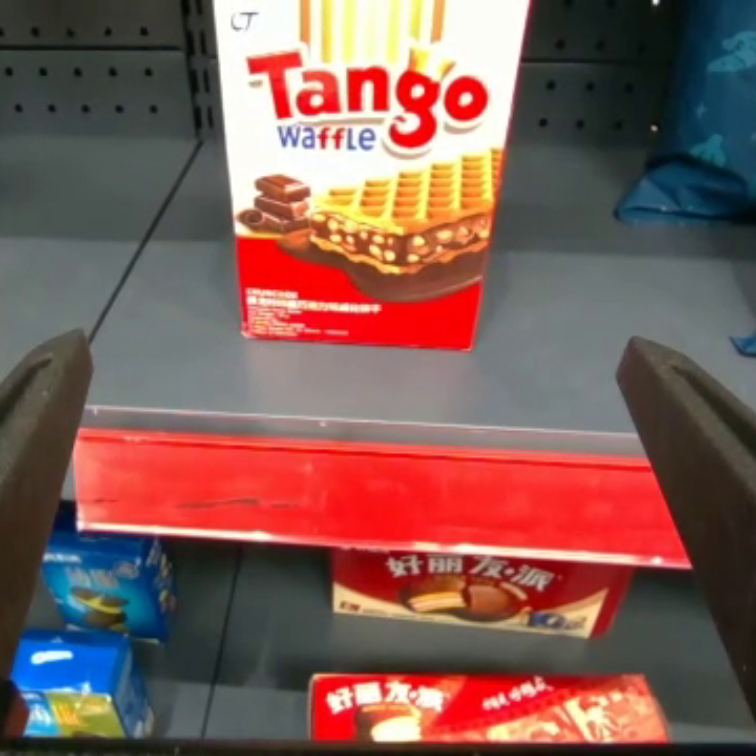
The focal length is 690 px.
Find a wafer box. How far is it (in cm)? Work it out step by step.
Position in the image: (366, 171)
Edges: (229, 175), (500, 175)
Apparent span = 500 − 229 = 271 px
Actual span ≈ 10.8 cm
Distance from the camera = focal length × actual span ÷ apparent span = 690 × 10.8 ÷ 271 = 27.5 cm
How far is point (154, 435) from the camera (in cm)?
26.3
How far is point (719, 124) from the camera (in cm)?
36.3
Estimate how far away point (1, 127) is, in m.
0.509
